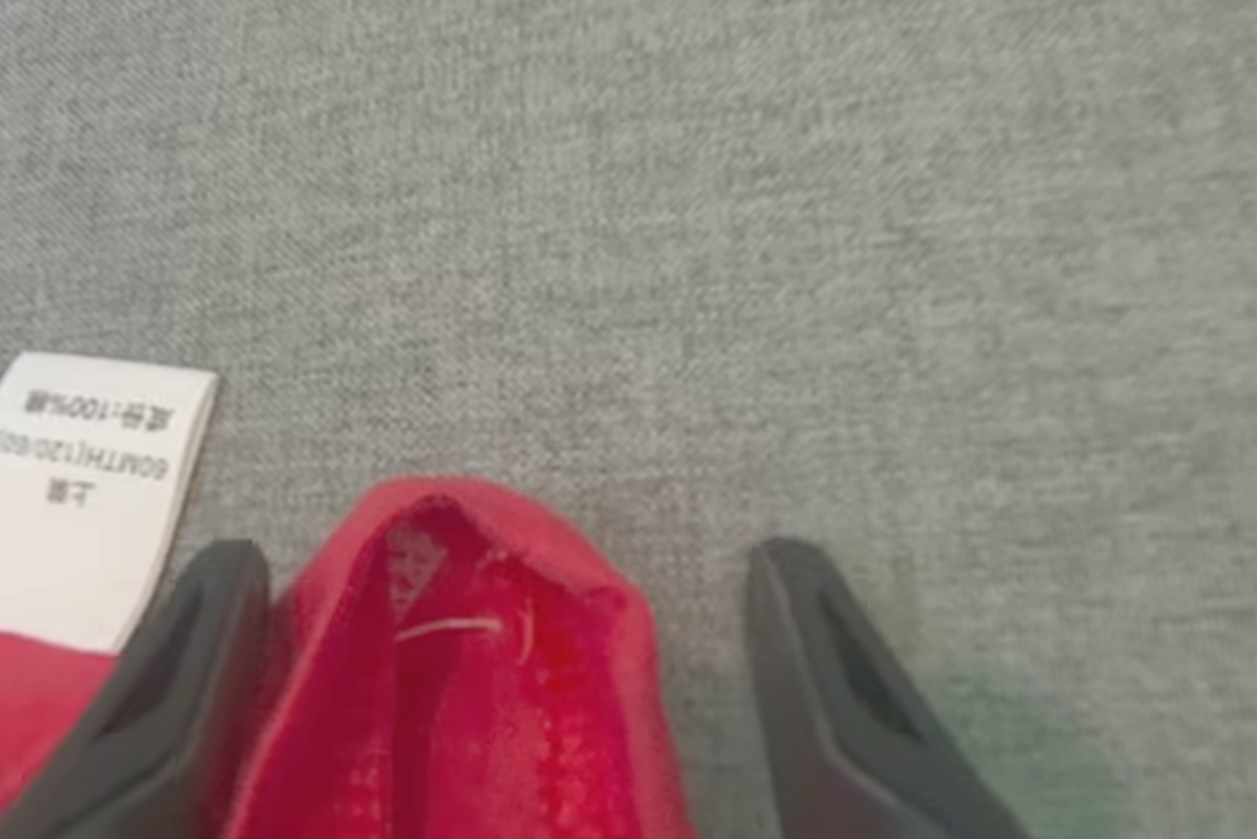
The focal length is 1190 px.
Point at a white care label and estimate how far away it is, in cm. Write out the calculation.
Pixel: (78, 501)
Opposite edges: (32, 638), (111, 358)
Size in the image = √((111 − 32)² + (638 − 358)²) = 291 px
Actual size ≈ 3.0 cm
Distance from the camera = focal length × actual size / size in the image = 1190 × 3.0 / 291 = 12.3 cm
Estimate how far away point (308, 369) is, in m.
0.119
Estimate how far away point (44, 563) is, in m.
0.120
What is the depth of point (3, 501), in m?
0.124
